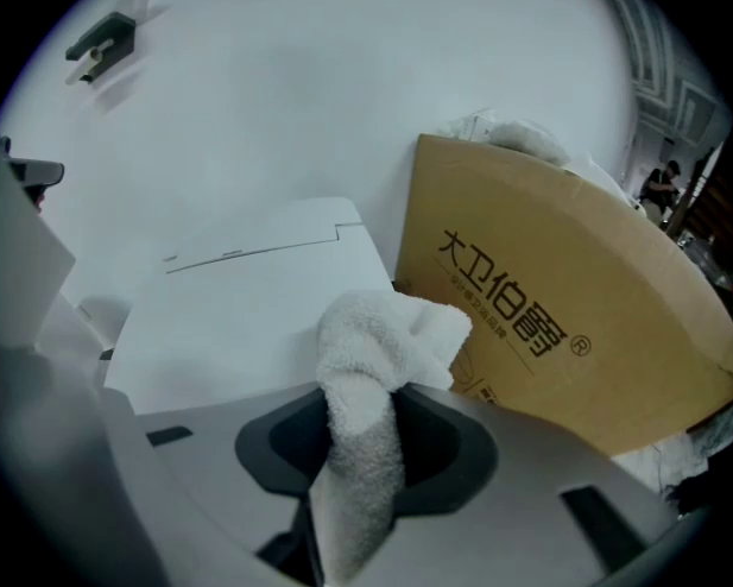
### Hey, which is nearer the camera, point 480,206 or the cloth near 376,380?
the cloth near 376,380

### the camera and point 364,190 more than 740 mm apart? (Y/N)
N

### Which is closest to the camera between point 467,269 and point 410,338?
point 410,338

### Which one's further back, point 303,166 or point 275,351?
point 303,166

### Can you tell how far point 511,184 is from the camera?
around 221 mm

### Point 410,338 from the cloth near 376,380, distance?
around 29 mm

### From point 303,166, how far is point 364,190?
around 184 mm

